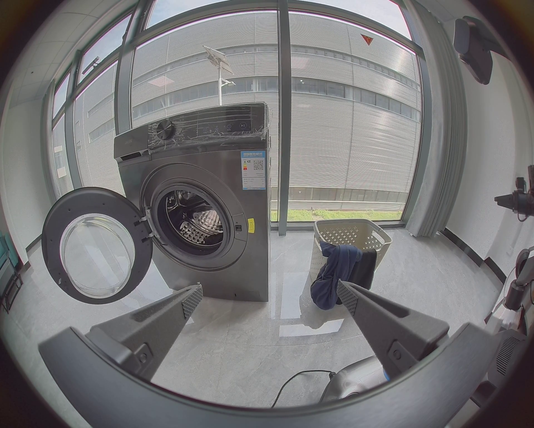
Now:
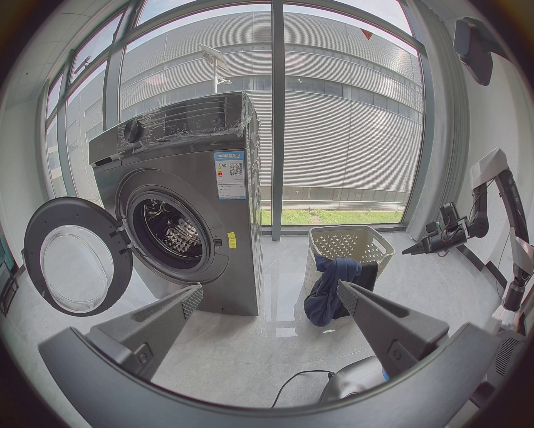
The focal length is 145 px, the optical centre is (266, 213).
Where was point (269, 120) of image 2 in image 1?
[275, 121]
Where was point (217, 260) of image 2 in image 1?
[235, 245]
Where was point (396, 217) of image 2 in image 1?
[397, 216]
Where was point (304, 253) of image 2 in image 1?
[309, 247]
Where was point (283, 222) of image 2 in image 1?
[288, 219]
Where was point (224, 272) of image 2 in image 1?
[241, 256]
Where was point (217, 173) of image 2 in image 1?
[242, 168]
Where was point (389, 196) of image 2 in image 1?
[391, 196]
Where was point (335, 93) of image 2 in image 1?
[337, 94]
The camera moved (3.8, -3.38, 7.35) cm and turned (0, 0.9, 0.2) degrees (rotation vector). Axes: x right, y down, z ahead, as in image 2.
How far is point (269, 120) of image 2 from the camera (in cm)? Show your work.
Same point in image 1: (275, 121)
Lens distortion: too large to triangulate
Depth ~ 85.7 cm
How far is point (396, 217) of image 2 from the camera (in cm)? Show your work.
Same point in image 1: (397, 216)
Lens distortion: too large to triangulate
Depth ~ 126.4 cm
